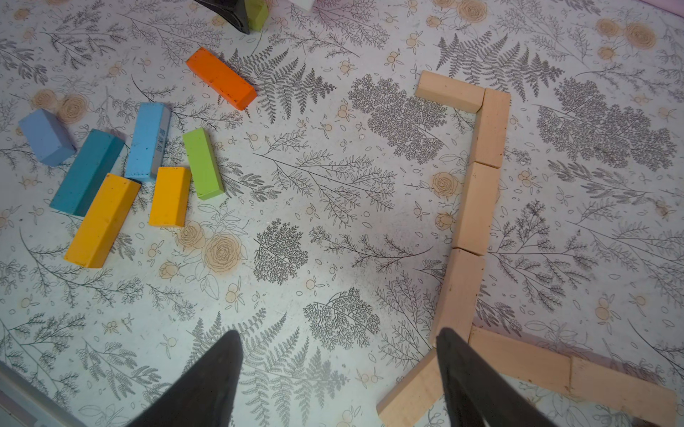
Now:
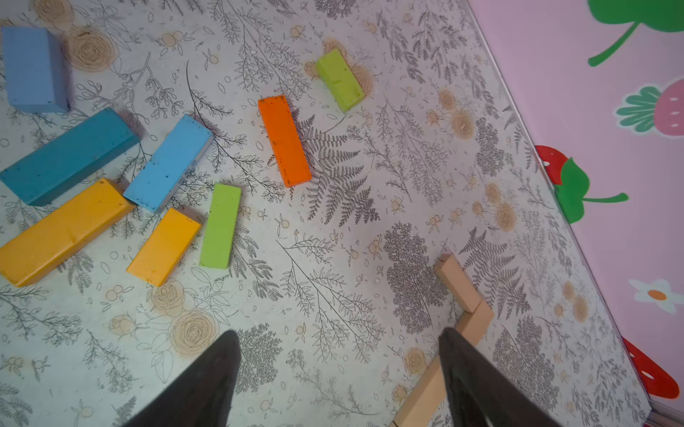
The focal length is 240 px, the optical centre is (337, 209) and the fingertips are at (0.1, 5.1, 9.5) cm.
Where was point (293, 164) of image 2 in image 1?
[234, 87]
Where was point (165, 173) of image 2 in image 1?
[145, 147]
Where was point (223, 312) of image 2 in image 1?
[237, 226]
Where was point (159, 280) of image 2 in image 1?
[173, 219]
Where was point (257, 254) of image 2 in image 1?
[243, 171]
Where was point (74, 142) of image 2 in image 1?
[82, 161]
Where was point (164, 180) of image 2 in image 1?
[146, 152]
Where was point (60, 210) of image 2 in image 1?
[91, 207]
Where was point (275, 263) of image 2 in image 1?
[261, 170]
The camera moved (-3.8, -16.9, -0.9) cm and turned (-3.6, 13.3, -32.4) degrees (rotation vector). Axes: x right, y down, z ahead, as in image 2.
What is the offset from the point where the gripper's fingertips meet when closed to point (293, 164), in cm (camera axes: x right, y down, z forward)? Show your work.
Same point in image 1: (234, 87)
Lens distortion: small
Without the rotation = (234, 87) rotated by (3.6, -13.3, 32.4) degrees = (260, -4)
Parallax in y = -4 - 164 = -168 px
Pixels from centre = -4 - 209 = -213 px
Depth = (focal length * move down - pixels from centre * move ahead) / parallax = (240 * (-16.9) - (-213) * (-0.9)) / (-168) = (-4056 - 191.7) / (-168) = -4247.7 / (-168) = 25.3 cm
Right of the camera ~ -4.7 cm
Down from the camera ~ -4.4 cm
From the fingertips = (right, down, depth) - fingertips = (-4.7, -4.4, 25.3) - (0.1, 5.1, 9.5) = (-4.8, -9.5, 15.8) cm
Would closing now pinch that exact spot? no
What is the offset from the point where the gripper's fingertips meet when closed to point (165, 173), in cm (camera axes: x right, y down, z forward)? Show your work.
Same point in image 1: (145, 147)
Lens distortion: small
Without the rotation = (145, 147) rotated by (3.6, -13.3, 32.4) degrees = (118, -23)
Parallax in y = -23 - 173 = -196 px
Pixels from centre = -23 - 209 = -232 px
Depth = (focal length * move down - pixels from centre * move ahead) / parallax = (240 * (-16.9) - (-232) * (-0.9)) / (-196) = (-4056 - 208.8) / (-196) = -4264.8 / (-196) = 21.8 cm
Right of the camera ~ -15.6 cm
Down from the camera ~ -3.0 cm
From the fingertips = (right, down, depth) - fingertips = (-15.6, -3.0, 21.8) - (0.1, 5.1, 9.5) = (-15.7, -8.1, 12.3) cm
Would closing now pinch that exact spot? no
